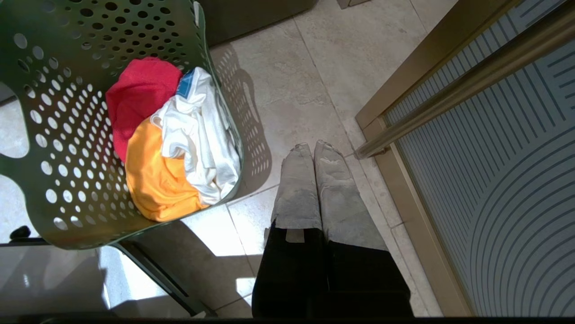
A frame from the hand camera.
### Looking at this photo, what's the depth of the point at [558, 96], in centimetres?
29.1

### Would you say the point at [443, 168] lies more than 60 cm from where the camera is? Write 1 for yes and 0 for no.
0

### delta depth the point at [169, 179] vs the point at [545, 278], in centimetres?
22.5

